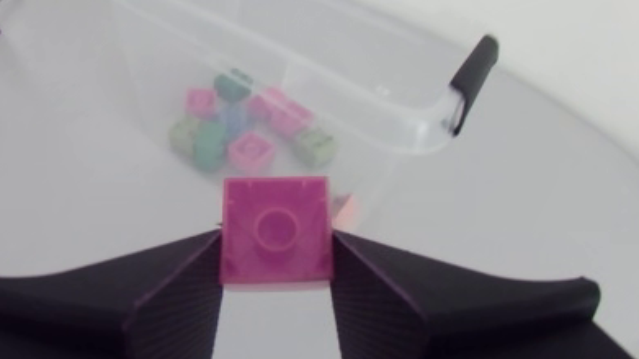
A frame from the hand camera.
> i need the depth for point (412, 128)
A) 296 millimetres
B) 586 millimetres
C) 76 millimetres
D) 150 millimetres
D) 150 millimetres
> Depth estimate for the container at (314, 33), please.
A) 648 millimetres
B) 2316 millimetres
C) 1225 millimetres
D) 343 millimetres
D) 343 millimetres
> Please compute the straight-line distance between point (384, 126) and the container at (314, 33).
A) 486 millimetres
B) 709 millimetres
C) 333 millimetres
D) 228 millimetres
D) 228 millimetres
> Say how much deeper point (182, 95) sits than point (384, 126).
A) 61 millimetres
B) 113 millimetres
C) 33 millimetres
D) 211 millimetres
B) 113 millimetres
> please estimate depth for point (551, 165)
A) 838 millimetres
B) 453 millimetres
B) 453 millimetres
